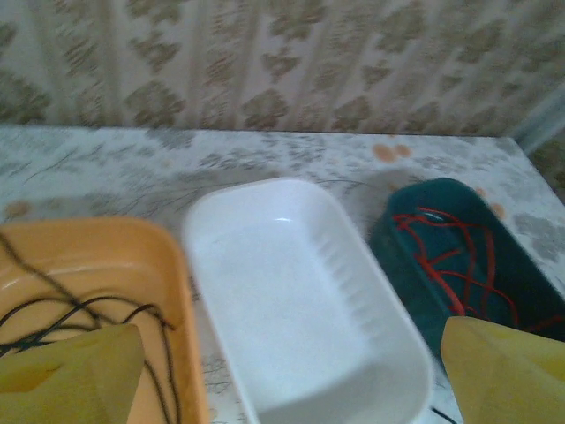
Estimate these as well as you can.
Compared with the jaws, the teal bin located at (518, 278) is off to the right.
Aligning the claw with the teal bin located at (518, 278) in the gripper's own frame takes 28 cm right and 18 cm down.
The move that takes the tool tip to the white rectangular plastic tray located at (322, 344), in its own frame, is 3 cm right, 19 cm down and 18 cm forward.
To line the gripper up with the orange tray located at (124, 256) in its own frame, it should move 14 cm left and 10 cm down.
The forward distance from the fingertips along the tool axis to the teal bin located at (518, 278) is 27 cm.
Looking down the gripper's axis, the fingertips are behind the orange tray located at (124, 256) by 19 cm.
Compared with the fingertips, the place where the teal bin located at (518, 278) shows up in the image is higher.
